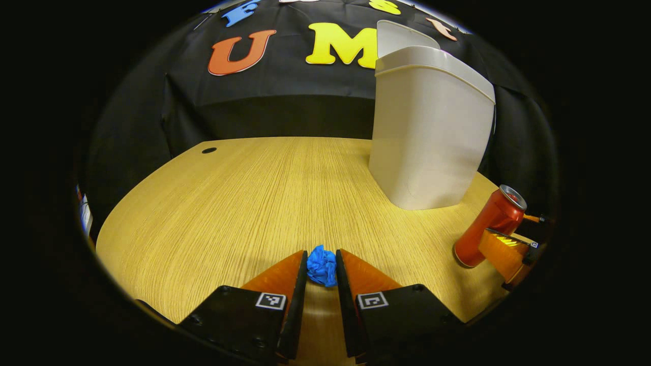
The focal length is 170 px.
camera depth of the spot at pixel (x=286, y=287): 81 mm.
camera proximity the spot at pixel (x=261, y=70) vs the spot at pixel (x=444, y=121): The spot at pixel (x=444, y=121).
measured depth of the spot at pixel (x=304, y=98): 488 mm.
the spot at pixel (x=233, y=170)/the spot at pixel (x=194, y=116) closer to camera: The spot at pixel (x=233, y=170).
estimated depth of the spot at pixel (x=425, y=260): 143 mm.
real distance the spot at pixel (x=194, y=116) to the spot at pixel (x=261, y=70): 344 mm.
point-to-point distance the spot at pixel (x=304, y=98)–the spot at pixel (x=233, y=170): 379 mm.
